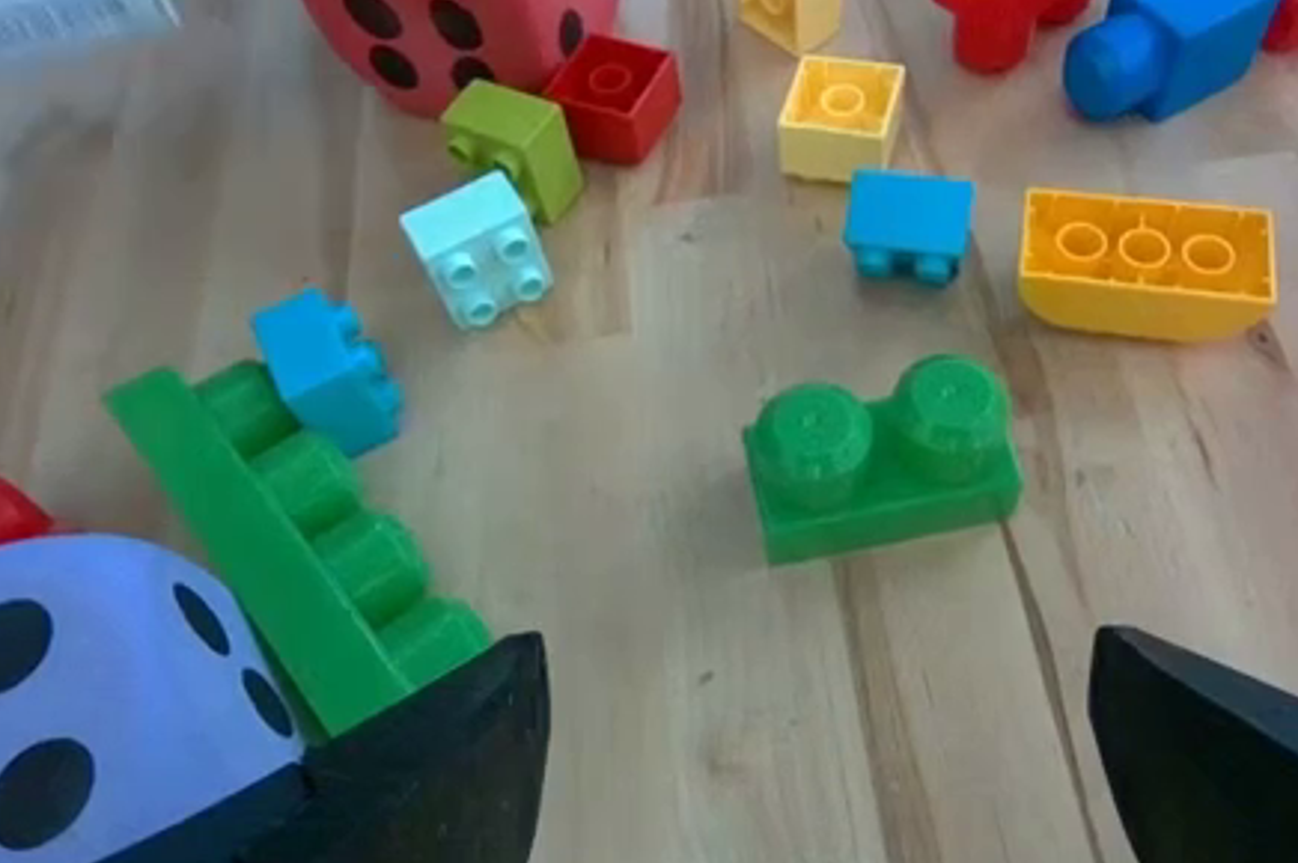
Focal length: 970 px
Operator: Judging by the photo, is the green brick at [882, 462] more to the left or more to the right than the purple die? Return JSON.
Robot: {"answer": "right"}
Operator: If the gripper picked up the purple die, would it bring it closer to the camera or farther from the camera to place it at the green brick at [882, 462]? Return JSON.
Robot: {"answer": "farther"}
Operator: In this photo, which way must the green brick at [882, 462] travel vertically to reach the purple die: up or down? Return JSON.
Robot: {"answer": "down"}
Operator: Does the green brick at [882, 462] come in wider than 2 cm? Return JSON.
Robot: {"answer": true}
